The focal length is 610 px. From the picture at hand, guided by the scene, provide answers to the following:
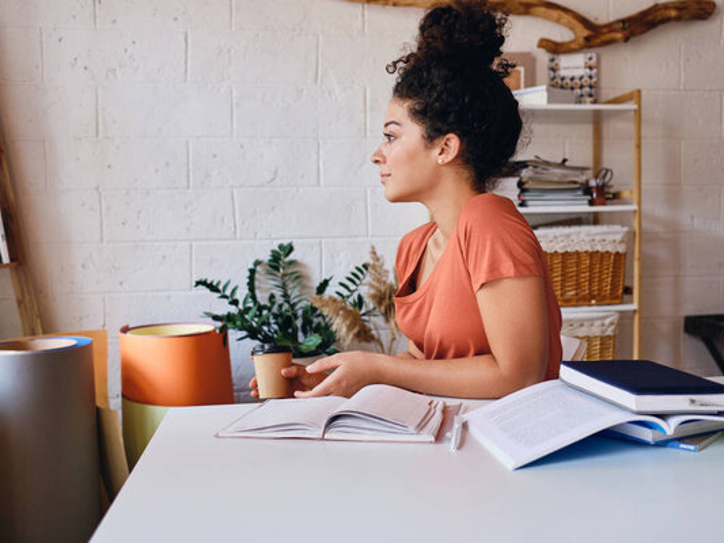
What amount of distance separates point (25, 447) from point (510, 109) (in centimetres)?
128

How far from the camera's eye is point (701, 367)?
9.25 ft

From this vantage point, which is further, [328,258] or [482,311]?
[328,258]

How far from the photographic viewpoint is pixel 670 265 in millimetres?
2762

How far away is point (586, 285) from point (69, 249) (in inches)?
81.0

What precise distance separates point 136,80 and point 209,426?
1.89 meters

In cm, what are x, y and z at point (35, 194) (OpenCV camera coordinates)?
(-128, -30, 239)

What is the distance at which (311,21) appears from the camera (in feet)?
8.17

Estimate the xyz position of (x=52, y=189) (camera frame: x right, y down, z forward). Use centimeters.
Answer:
(-122, -32, 240)

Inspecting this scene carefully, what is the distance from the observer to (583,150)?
8.82 feet

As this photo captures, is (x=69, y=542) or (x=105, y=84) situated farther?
(x=105, y=84)

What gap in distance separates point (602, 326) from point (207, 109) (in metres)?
1.82

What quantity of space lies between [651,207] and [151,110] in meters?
2.21

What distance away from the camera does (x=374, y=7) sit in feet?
8.27

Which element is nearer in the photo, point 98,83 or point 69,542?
point 69,542

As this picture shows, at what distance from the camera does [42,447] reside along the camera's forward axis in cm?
124

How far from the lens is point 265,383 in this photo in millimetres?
1203

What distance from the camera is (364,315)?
8.05 feet

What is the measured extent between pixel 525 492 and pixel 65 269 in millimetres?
2222

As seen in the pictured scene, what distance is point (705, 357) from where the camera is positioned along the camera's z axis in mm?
2817

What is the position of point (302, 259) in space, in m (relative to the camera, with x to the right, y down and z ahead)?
(-0.25, -0.05, 2.54)
